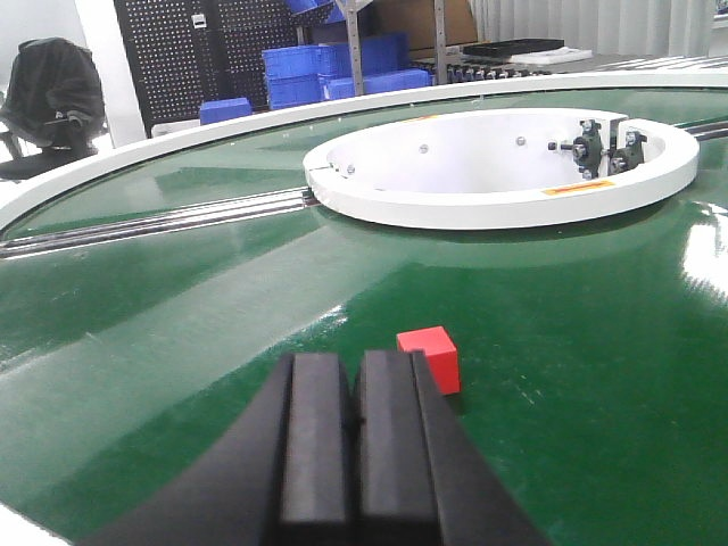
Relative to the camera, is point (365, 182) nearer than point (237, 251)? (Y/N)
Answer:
N.
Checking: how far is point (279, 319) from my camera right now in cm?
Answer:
52.0
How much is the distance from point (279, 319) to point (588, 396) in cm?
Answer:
26.9
